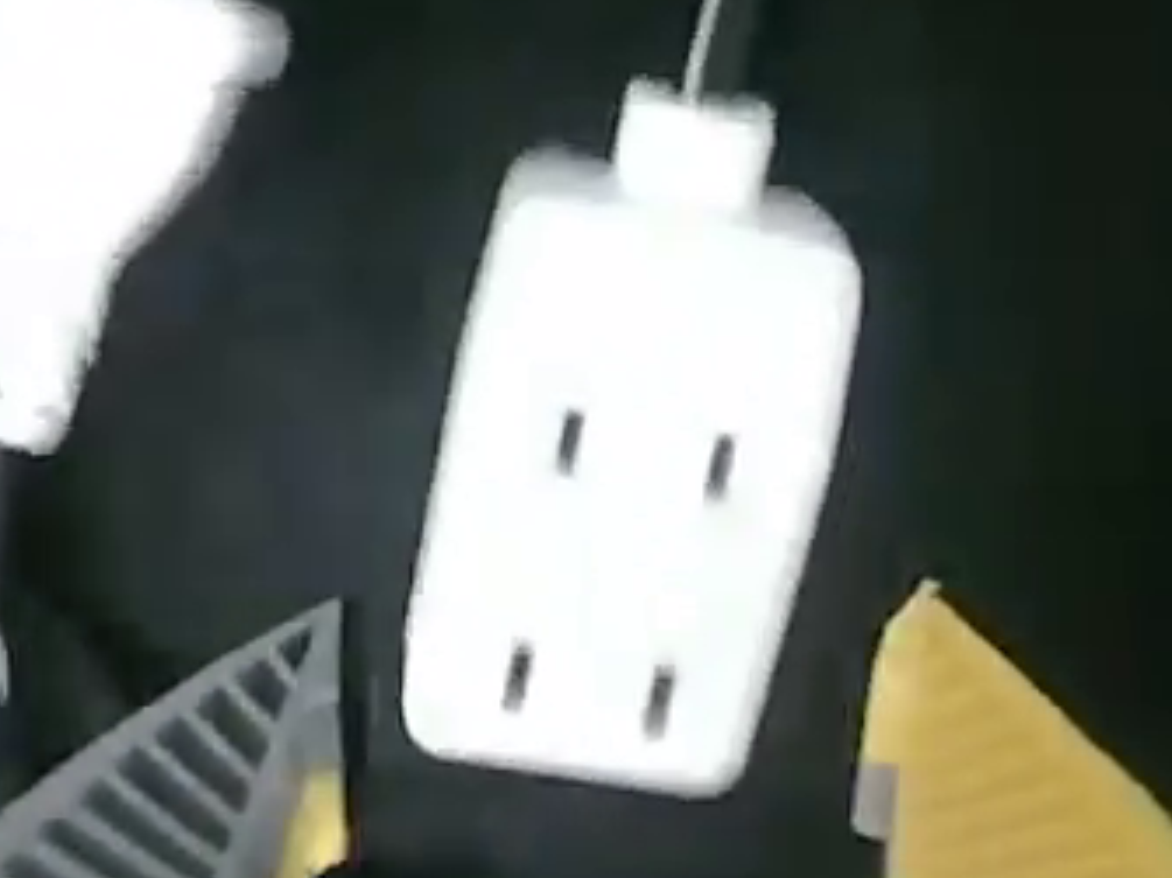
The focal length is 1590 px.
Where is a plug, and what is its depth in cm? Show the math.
Pixel: (655, 365)
Edges: (574, 778), (703, 102)
Span in pixels = sqrt((703 - 574)**2 + (778 - 102)**2) = 688 px
True span ~ 5.5 cm
Distance from the camera = focal length * true span / span in pixels = 1590 * 5.5 / 688 = 12.7 cm
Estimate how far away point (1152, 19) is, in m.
0.125
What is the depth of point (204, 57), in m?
0.113
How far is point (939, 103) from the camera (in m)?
0.128
